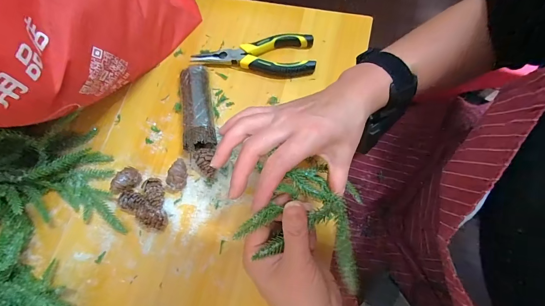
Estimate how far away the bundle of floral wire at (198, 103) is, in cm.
34.2
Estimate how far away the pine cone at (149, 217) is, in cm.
30.4
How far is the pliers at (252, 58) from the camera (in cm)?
36.6
